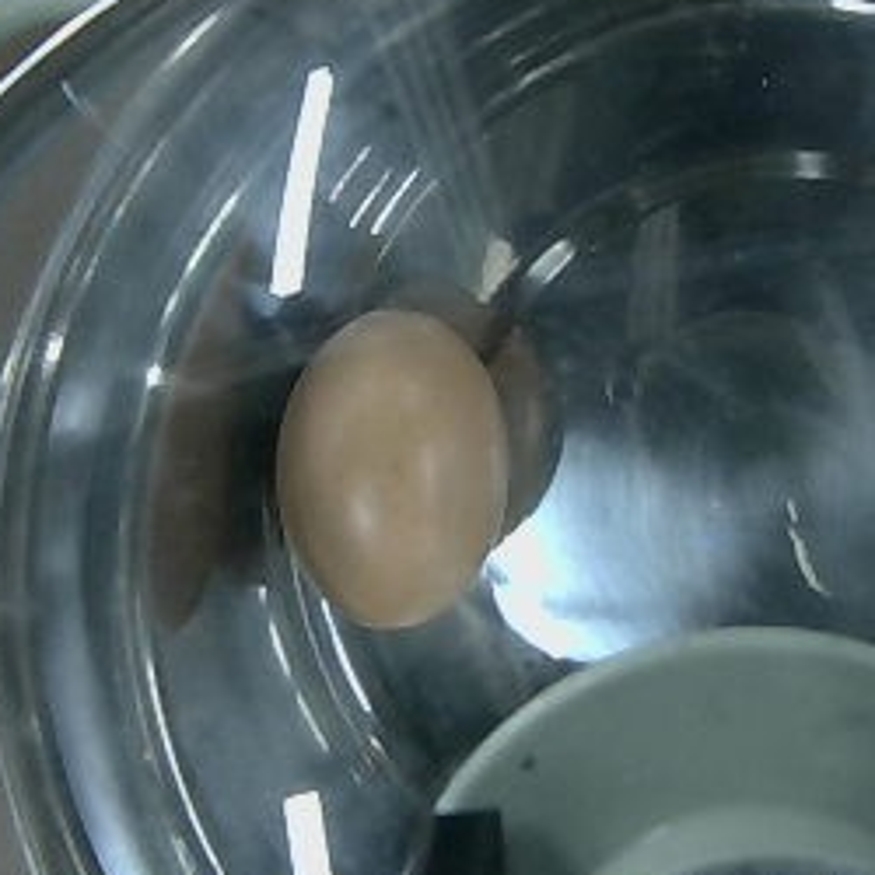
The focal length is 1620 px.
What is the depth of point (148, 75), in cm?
20.2
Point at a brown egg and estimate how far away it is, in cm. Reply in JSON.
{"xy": [393, 425], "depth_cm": 28.5}
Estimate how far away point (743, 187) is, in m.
0.285
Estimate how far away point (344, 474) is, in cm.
28.0
